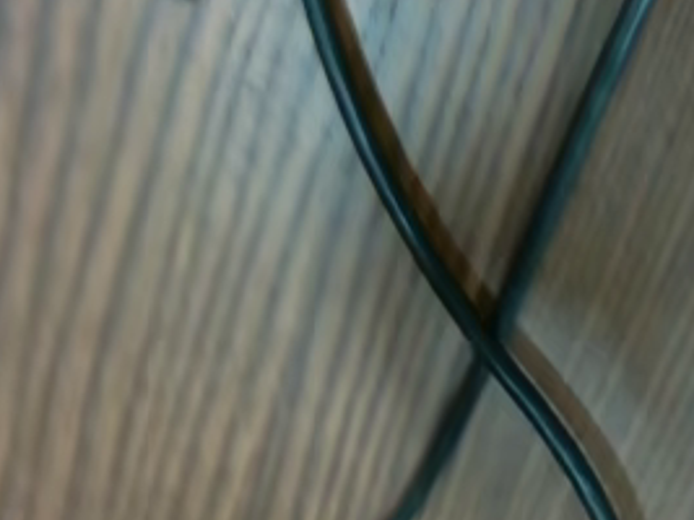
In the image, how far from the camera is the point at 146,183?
0.582ft

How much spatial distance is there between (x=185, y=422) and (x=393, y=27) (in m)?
0.095

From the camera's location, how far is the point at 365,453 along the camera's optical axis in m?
0.181

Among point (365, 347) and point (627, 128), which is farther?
point (365, 347)

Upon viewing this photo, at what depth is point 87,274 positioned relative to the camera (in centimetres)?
18.6

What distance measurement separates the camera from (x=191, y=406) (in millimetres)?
188

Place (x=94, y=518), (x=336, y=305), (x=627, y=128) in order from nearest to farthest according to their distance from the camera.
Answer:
(x=627, y=128), (x=336, y=305), (x=94, y=518)

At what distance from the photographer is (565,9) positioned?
147 millimetres

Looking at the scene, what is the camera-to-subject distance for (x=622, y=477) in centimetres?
16.7

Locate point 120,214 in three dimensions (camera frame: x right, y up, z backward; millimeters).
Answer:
(-45, 9, -181)

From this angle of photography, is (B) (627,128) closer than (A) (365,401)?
Yes

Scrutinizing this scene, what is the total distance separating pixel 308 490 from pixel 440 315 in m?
0.051

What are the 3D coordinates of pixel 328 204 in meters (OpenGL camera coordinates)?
(-0.003, 0.011, -0.168)

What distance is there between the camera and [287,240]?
17.3cm

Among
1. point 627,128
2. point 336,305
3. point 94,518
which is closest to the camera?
point 627,128

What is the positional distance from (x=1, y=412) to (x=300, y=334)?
0.244 feet

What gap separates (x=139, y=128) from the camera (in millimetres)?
175

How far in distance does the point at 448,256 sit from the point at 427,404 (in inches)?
1.27

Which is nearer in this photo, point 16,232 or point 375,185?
point 375,185

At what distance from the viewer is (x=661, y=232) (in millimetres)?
153

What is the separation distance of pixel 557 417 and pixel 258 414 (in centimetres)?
6.4

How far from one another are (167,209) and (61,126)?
26 millimetres

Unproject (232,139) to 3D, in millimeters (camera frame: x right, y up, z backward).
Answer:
(-21, 23, -170)
